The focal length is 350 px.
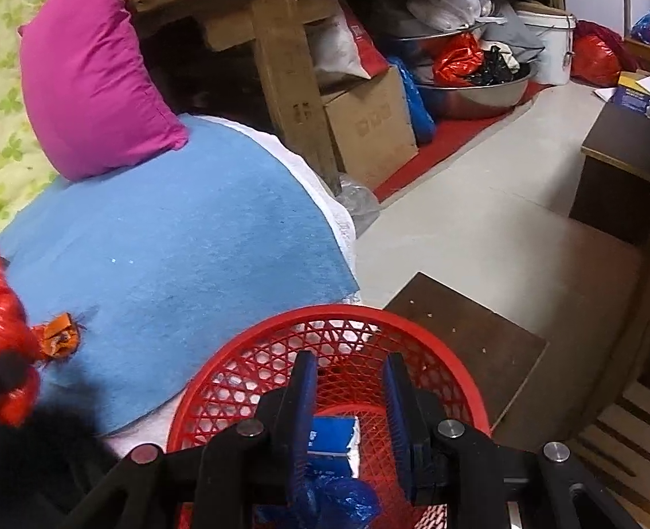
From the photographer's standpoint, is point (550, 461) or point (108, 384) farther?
point (108, 384)

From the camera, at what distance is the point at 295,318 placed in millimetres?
289

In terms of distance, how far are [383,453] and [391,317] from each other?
0.491 feet

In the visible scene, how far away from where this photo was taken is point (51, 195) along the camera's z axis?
0.581 meters

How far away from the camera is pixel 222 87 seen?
953mm

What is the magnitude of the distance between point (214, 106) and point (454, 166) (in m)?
0.738

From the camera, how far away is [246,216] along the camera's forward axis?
0.328 metres

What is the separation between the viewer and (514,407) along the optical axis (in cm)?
48.6

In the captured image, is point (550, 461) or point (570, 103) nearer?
point (550, 461)

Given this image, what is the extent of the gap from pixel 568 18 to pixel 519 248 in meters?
1.253

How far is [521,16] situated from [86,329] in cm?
173.0

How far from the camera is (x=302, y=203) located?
343 millimetres

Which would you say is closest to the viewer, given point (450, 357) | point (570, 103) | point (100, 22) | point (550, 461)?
point (550, 461)

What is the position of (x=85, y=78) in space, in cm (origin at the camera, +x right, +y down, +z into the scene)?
(-32.1, -24.4, 33.7)

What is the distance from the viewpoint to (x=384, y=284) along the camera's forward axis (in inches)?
29.41

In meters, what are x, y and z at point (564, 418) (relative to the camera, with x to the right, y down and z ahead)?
(0.386, 0.252, 0.436)

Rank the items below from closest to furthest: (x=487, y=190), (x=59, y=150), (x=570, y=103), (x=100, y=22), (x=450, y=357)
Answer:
(x=450, y=357) → (x=100, y=22) → (x=59, y=150) → (x=487, y=190) → (x=570, y=103)

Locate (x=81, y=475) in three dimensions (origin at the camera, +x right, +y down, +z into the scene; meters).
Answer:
(-0.183, 0.153, 0.177)

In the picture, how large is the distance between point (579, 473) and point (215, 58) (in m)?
1.116

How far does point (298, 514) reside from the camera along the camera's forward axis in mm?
228

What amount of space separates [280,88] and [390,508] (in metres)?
0.651

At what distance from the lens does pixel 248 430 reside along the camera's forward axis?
0.075m

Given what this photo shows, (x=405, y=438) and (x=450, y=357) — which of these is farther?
(x=450, y=357)
